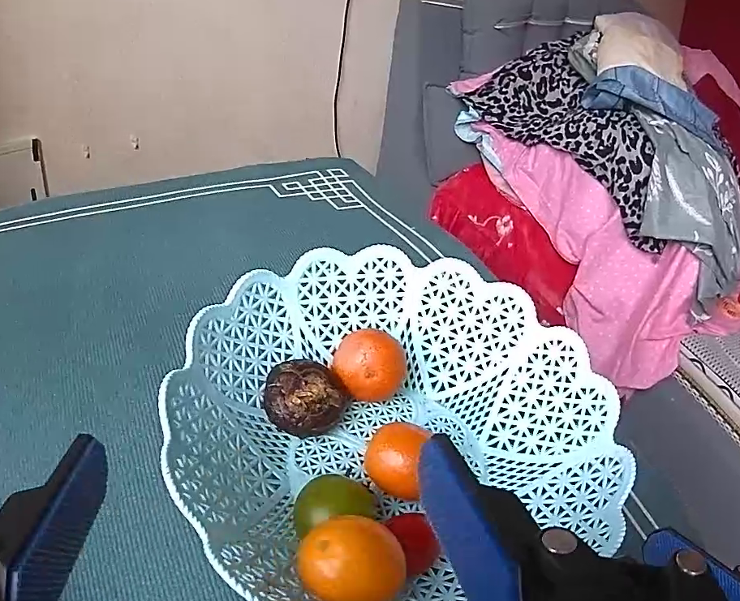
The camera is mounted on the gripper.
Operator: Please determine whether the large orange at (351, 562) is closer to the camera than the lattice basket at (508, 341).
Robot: yes
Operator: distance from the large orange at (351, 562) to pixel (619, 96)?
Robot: The direct distance between the large orange at (351, 562) and pixel (619, 96) works out to 1.314 m.
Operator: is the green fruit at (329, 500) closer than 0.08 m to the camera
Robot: no
